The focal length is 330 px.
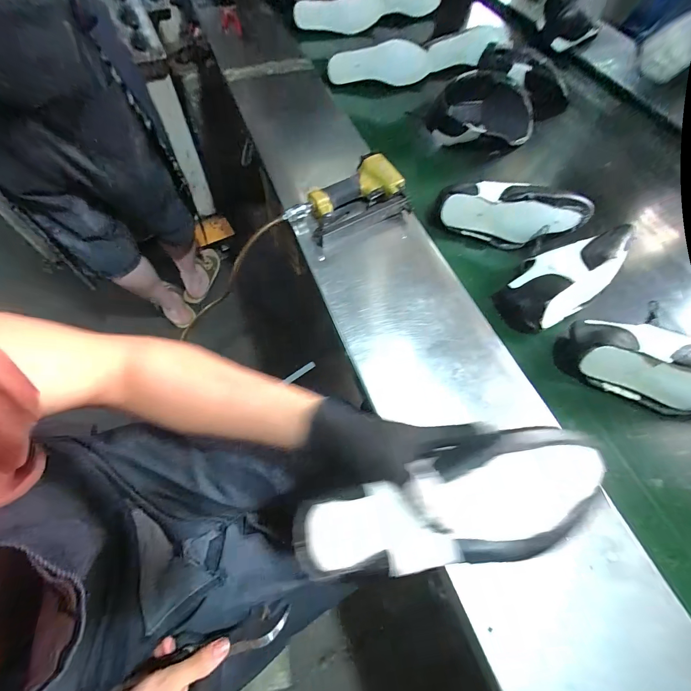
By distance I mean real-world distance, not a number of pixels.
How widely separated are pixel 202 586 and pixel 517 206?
0.74m

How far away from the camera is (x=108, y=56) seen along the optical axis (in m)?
0.58

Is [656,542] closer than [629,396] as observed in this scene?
Yes

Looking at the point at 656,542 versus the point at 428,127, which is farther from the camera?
the point at 428,127

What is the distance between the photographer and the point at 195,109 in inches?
46.27

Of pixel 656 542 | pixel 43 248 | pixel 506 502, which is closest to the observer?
pixel 506 502

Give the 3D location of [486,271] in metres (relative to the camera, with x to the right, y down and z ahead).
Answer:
(0.287, -0.150, 0.680)

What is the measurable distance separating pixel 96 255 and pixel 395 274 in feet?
2.65

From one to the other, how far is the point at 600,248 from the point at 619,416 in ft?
0.85

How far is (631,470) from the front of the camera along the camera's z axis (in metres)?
0.46

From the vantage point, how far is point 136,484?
0.44m

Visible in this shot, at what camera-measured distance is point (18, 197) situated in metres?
0.69

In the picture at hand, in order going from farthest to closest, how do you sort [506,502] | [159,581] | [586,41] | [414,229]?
[586,41]
[414,229]
[159,581]
[506,502]

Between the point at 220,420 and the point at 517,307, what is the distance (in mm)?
488

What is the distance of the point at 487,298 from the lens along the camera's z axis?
598 millimetres

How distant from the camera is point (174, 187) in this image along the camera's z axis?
0.87 meters

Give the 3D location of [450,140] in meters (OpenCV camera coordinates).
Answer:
(0.236, -0.461, 0.749)

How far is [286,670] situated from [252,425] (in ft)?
1.44

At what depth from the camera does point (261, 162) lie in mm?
1284

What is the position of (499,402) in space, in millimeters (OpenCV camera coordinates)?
(209, 77, 451)

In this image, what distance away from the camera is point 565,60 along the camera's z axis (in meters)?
1.05

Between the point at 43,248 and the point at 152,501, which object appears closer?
the point at 152,501

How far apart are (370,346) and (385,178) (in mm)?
322
